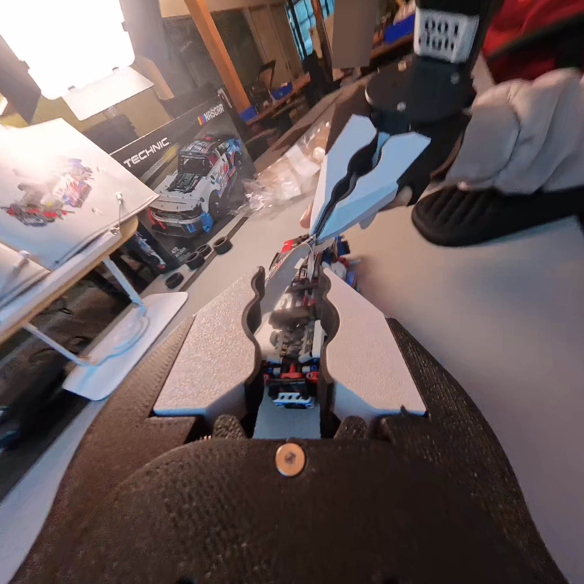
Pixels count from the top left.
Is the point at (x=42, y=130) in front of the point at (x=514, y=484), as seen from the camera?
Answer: No
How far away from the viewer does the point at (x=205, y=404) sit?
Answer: Roughly 6.4 cm
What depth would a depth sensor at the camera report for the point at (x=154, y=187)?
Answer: Roughly 55.3 cm
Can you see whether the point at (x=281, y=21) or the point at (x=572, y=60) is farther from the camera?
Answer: The point at (x=281, y=21)
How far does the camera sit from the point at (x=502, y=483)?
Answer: Roughly 5.0 cm
